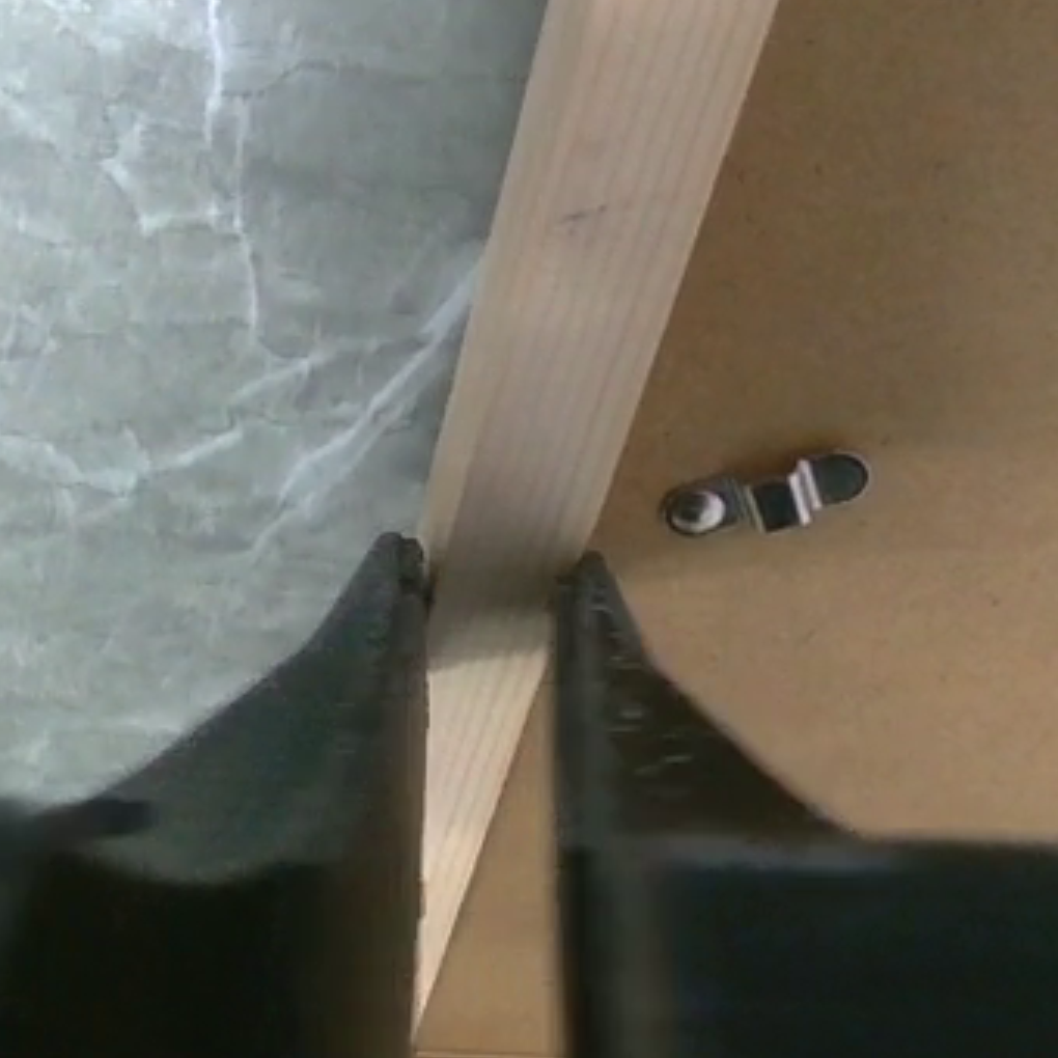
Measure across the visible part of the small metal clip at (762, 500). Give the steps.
Actual size: about 2.5 cm
Edges: (666, 522), (869, 476)
Size in pixels = sqrt((869 - 666)^2 + (522 - 476)^2) = 208 px
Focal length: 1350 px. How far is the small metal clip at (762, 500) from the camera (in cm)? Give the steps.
Depth = focal length * actual size / size in pixels = 1350 * 2.5 / 208 = 16.2 cm
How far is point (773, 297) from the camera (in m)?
0.145
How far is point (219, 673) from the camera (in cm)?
18.3
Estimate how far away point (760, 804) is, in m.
0.079
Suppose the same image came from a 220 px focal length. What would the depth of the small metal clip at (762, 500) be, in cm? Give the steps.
Depth = focal length * actual size / size in pixels = 220 * 2.5 / 208 = 2.6 cm
